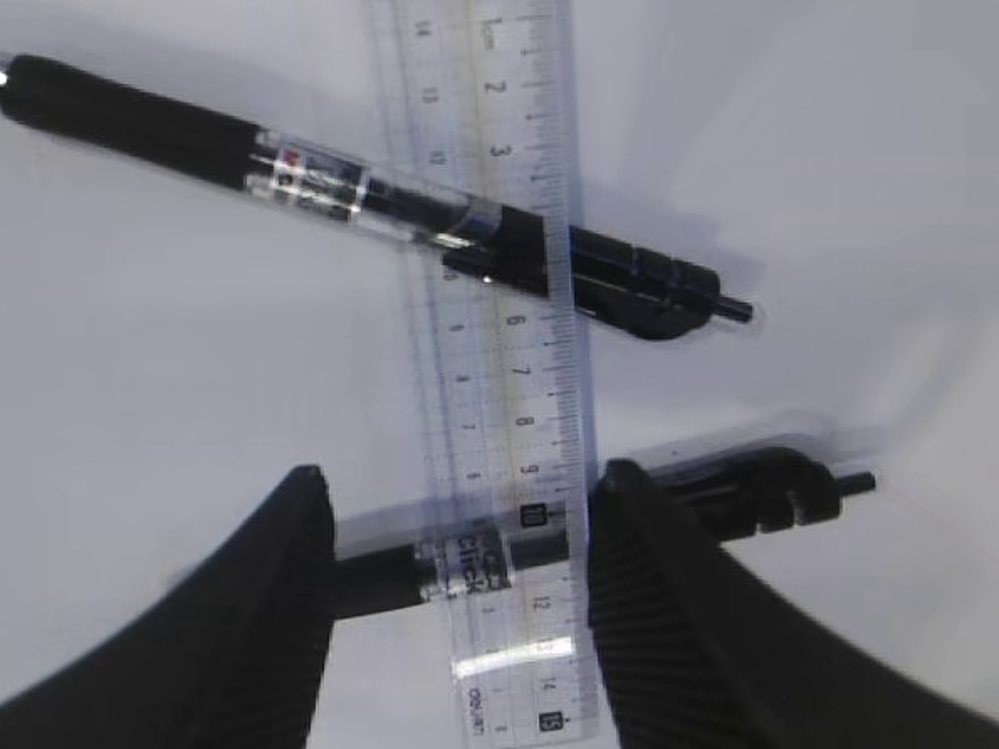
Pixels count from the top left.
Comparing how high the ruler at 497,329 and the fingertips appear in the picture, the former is higher.
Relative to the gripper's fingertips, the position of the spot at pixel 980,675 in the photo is lower.
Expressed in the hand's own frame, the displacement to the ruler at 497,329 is 0.8 cm right, 0.7 cm up and 3.9 cm forward.
